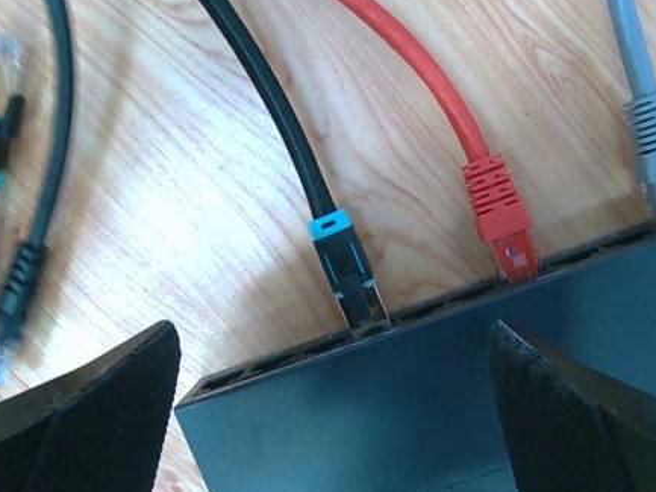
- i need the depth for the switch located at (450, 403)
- Looks like 0.153 meters.
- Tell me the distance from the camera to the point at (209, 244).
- The point at (209, 244) sits about 0.179 meters away.
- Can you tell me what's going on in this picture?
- Several network-style cables lie on and over a light wood-grain surface, with some of their plugs at a row of openings along a dark blue-green box, while dark gripper fingers show at the lower edges.
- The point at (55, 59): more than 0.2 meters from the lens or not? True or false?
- false
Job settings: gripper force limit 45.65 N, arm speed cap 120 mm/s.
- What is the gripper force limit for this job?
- 45.65 N
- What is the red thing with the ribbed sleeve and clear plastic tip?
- It is a red network cable with a plug on its end.
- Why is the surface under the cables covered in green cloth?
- It isn't covered in green cloth; it's a bare, light wood-grain surface.
